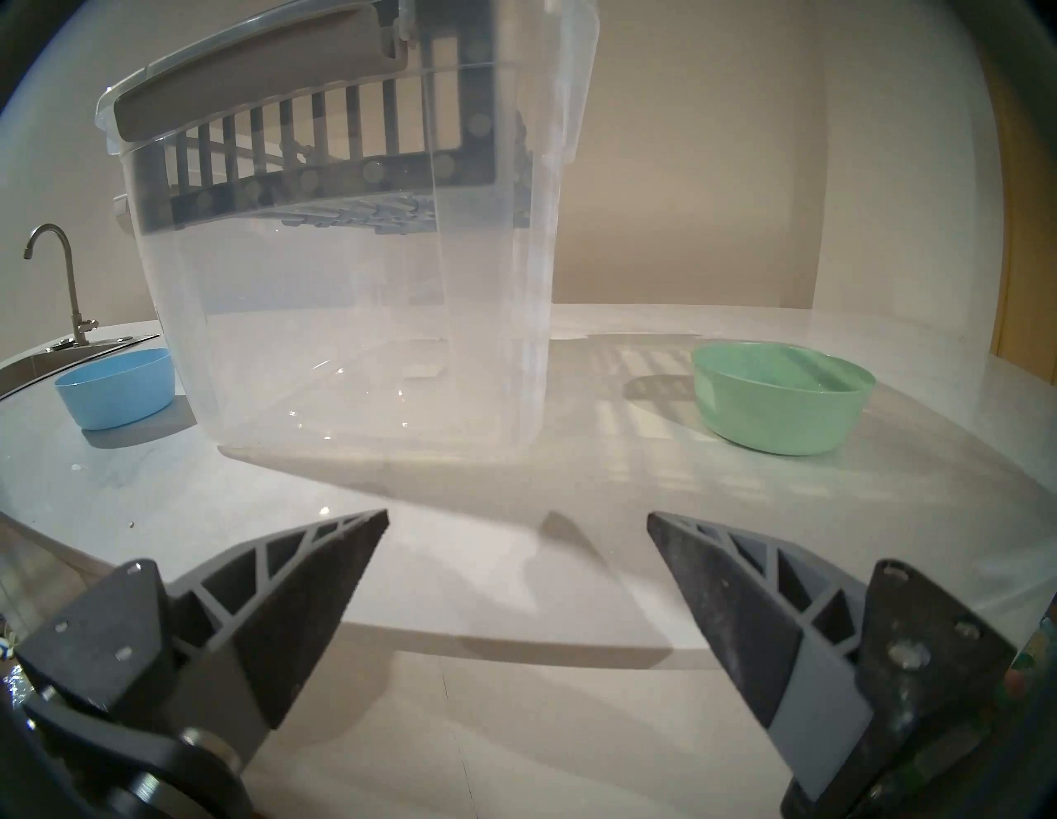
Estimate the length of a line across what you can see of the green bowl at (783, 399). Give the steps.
Real span ≈ 9.9 cm
Edges: (694, 380), (859, 415)
Span in pixels = sqrt((859 - 694)^2 + (415 - 380)^2) = 169 px
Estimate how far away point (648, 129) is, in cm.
97.8
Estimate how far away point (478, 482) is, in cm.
21.4
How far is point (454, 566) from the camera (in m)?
0.15
